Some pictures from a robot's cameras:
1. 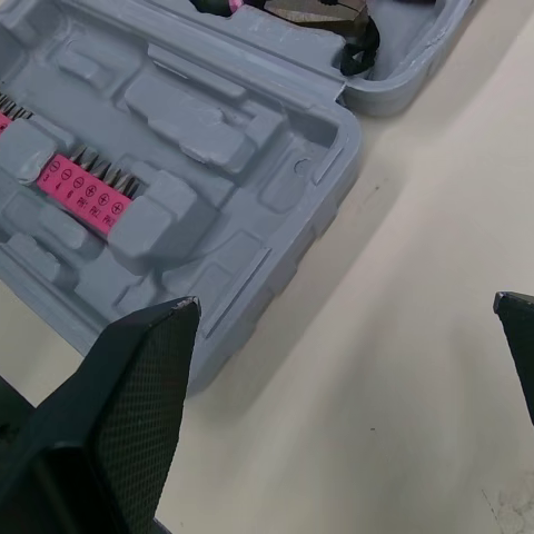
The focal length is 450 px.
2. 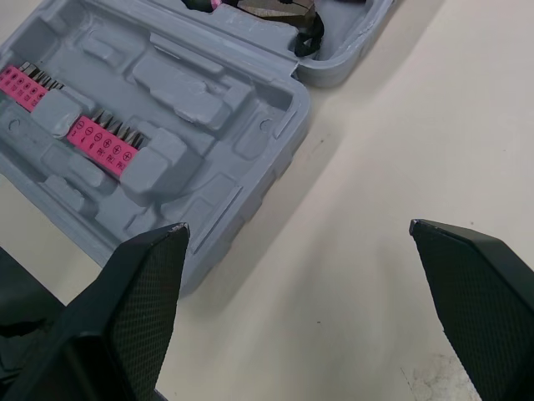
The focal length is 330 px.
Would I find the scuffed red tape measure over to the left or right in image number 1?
Left.
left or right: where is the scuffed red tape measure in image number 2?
Left.
